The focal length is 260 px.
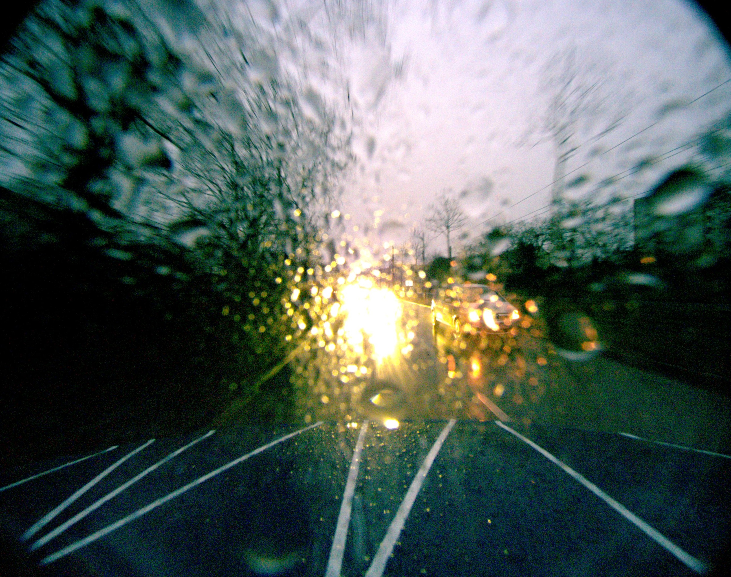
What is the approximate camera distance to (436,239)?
1909 cm

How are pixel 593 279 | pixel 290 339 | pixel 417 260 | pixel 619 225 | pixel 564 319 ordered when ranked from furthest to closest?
1. pixel 619 225
2. pixel 593 279
3. pixel 417 260
4. pixel 564 319
5. pixel 290 339

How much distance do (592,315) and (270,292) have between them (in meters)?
16.2

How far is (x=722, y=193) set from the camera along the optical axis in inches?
708

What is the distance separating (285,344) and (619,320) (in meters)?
12.3

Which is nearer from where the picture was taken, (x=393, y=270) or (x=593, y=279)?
(x=593, y=279)

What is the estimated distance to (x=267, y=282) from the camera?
1643cm

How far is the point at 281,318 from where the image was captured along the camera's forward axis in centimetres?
1061

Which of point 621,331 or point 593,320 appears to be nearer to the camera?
point 621,331

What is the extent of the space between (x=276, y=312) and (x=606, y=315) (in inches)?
574

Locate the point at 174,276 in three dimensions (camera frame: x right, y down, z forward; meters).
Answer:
(-6.82, -0.54, 9.09)

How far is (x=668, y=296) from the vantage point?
2041cm

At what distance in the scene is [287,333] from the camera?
8367mm

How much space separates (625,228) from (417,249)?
27.9m

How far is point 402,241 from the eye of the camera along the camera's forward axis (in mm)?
37285

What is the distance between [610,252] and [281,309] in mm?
40407

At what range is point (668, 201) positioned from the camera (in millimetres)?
66321

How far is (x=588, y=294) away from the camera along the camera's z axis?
2774cm

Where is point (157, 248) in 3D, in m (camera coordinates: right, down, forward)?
(-7.71, -1.59, 9.43)

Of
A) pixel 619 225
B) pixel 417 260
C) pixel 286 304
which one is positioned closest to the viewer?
pixel 286 304

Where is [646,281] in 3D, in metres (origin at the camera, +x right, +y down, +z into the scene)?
(26.63, -0.90, 24.47)

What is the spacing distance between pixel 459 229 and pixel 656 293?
19109mm

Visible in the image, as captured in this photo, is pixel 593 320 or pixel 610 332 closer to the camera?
pixel 610 332
